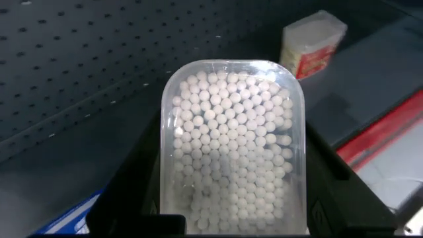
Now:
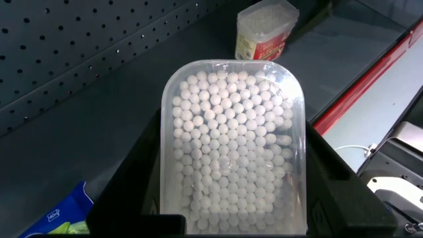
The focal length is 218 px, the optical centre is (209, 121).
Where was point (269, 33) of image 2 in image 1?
[314, 45]
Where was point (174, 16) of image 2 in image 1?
[226, 31]
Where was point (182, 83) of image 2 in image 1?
moved
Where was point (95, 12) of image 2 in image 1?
[162, 25]
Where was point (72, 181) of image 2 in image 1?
hidden
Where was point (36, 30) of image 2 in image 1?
[118, 39]
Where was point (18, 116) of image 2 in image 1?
[93, 108]
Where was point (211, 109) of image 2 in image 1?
moved
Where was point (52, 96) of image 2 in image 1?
[120, 94]
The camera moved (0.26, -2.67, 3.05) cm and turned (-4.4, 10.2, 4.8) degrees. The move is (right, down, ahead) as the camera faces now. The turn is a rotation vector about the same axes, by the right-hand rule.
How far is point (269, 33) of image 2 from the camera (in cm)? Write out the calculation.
In image 1: (314, 45)
Lens distortion: small
Corrected for the turn = (314, 45) rotated by (4.4, -10.2, -4.8) degrees = (265, 24)
Parallax in y = 24 - 33 = -9 px, too small to triangulate
Depth by eye ≈ 31.7 cm
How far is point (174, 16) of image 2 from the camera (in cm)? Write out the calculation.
In image 1: (226, 31)
Lens distortion: small
Corrected for the turn = (226, 31) rotated by (4.4, -10.2, -4.8) degrees = (178, 11)
Parallax in y = 11 - 16 = -5 px, too small to triangulate
Depth by eye ≈ 40.0 cm
